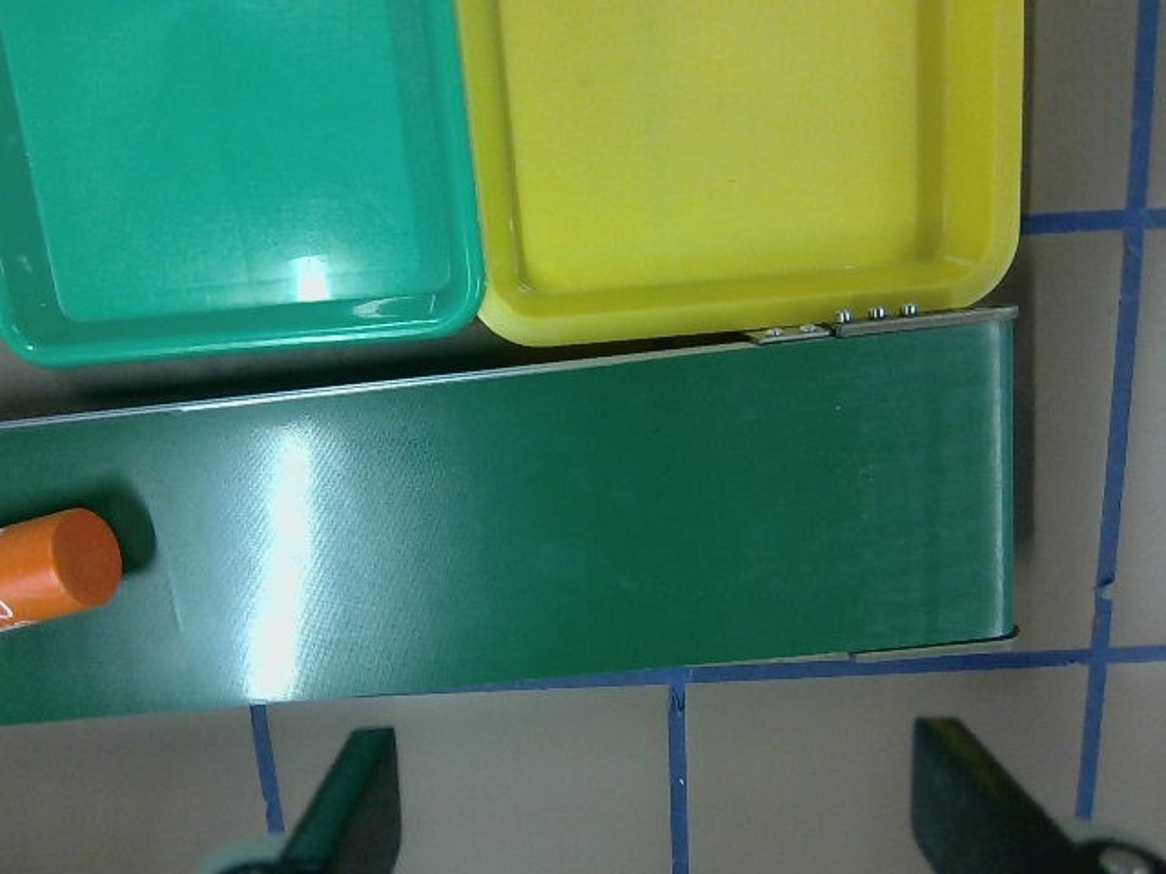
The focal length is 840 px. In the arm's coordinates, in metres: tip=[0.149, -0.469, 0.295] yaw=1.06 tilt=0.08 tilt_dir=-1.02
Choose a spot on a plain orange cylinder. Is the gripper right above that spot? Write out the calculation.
Plain orange cylinder: pixel (62, 556)
Where the gripper would land: (633, 482)
Offset right in the picture ≈ -0.254 m
Offset up in the picture ≈ -0.025 m
Picture right, in the arm's axes = (cos(yaw), sin(yaw)) = (cos(1.06), sin(1.06)) = (0.489, 0.872)
Picture up, in the arm's axes = (-sin(yaw), cos(yaw)) = (-0.872, 0.489)
Move = offset right × picture right + offset up × picture up = -0.254 × (0.489, 0.872) + (-0.025) × (-0.872, 0.489) = (-0.102, -0.234) m
Target = tip + move = (0.149, -0.469) + (-0.102, -0.234) = (0.047, -0.703) m
Length of the move = √((-0.102)² + (-0.234)²) = 0.255 m
Lined up (within 0.02 m)? 0.255 ≥ 0.02, so no
